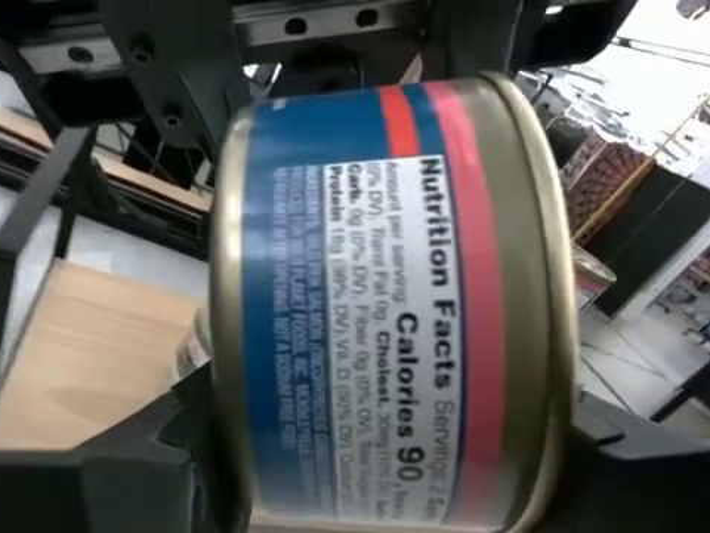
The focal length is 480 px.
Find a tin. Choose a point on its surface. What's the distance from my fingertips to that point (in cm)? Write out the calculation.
Where the fingertips would meet: at (362, 350), depth ≈ 10.9 cm
Tin: at (392, 282), depth ≈ 6.8 cm
Forward = object depth − fingertip depth = 6.8 − 10.9 = -4.1 cm
Right of the fingertips ≈ 0.0 cm
Down from the fingertips ≈ -1.7 cm
Distance = √(forward² + right² + down²) = √((-4.1)² + 0.0² + (-1.7)²) = 4.4 cm
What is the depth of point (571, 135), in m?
4.23
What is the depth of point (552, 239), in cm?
6.6
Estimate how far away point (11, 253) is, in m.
0.16
